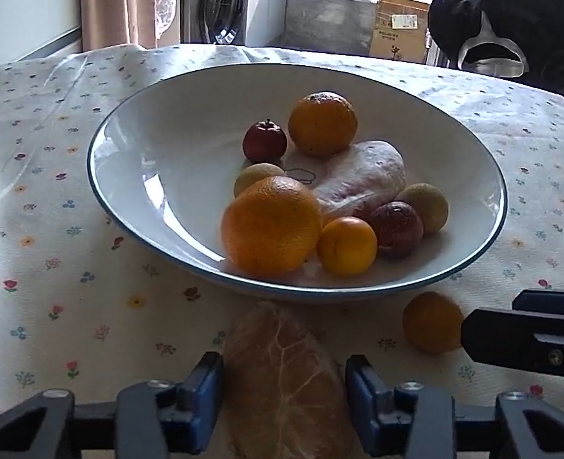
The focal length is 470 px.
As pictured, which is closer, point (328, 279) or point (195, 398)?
point (195, 398)

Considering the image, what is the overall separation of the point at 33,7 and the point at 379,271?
3.260ft

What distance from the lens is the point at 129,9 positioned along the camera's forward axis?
1.089m

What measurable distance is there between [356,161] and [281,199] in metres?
0.080

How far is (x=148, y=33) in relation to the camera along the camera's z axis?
1192 millimetres

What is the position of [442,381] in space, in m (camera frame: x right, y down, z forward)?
(0.064, 0.059, 0.172)

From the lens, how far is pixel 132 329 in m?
0.178

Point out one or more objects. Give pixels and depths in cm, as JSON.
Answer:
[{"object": "white bowl", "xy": [102, 161], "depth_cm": 20.7}, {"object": "peeled citrus segment", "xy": [285, 401], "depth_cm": 13.6}, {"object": "dark garment", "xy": [513, 16], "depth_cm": 97.4}, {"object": "small orange", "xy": [430, 322], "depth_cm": 17.6}]

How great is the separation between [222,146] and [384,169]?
0.318 feet

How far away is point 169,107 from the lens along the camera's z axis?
0.870 feet

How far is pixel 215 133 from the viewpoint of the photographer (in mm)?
276

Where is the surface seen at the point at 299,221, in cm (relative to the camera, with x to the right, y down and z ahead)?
(0.7, -0.3, 18.3)

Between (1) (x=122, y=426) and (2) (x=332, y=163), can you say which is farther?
(2) (x=332, y=163)

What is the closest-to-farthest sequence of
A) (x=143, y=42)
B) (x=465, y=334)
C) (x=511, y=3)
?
(x=465, y=334), (x=511, y=3), (x=143, y=42)

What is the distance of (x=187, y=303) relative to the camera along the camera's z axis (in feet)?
0.628

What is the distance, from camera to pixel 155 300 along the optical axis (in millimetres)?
191

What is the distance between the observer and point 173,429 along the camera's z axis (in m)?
0.095

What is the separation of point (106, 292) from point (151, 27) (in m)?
1.190
